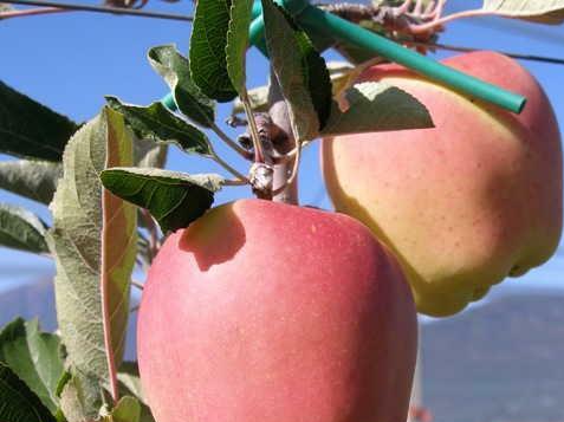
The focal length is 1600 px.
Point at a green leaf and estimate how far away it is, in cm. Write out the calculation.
Pixel: (91, 257)
Endpoints: (86, 415), (105, 108)
Span in pixels = sqrt((105 - 86)^2 + (415 - 108)^2) = 308 px
Actual span ≈ 8.8 cm
Depth = focal length * actual span / span in pixels = 1600 * 8.8 / 308 = 45.7 cm
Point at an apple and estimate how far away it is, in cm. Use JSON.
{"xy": [277, 359], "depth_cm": 40.5}
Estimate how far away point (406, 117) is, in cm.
44.3
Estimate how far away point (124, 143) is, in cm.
44.0
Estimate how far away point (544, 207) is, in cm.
51.7
